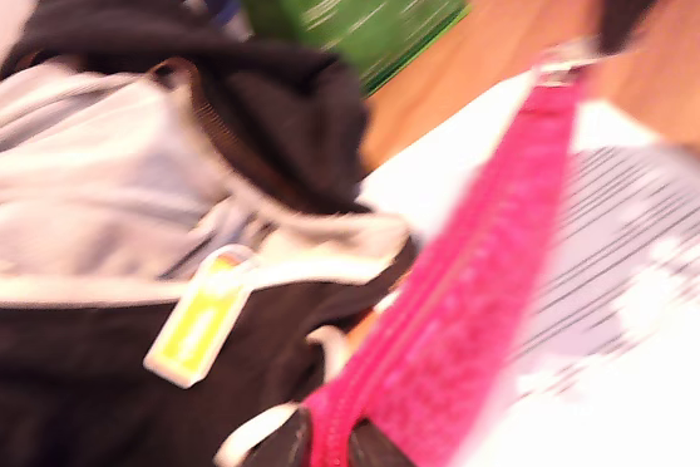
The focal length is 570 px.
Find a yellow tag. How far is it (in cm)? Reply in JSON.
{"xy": [186, 349], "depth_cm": 38.0}
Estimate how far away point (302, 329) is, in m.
0.358
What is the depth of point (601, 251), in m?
0.352
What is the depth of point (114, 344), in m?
0.362
